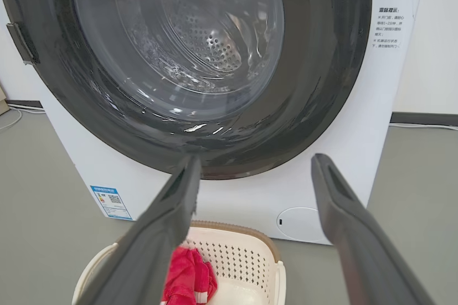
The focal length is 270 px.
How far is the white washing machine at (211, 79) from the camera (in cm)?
42.5
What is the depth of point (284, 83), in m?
0.355
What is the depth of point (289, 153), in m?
0.403
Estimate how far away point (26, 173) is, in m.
0.875
